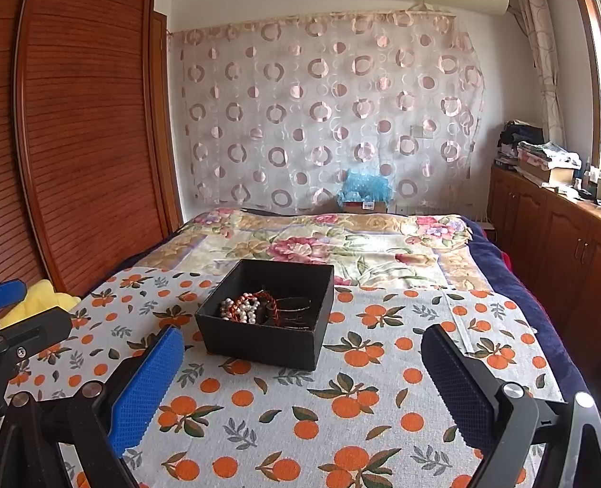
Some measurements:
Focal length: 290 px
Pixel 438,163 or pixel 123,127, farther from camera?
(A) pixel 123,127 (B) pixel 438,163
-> B
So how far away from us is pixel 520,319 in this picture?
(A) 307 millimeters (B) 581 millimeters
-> A
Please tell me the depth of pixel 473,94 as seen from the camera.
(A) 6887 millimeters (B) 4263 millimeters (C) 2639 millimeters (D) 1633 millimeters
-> D
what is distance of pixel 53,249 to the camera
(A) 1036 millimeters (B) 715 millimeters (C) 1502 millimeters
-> B
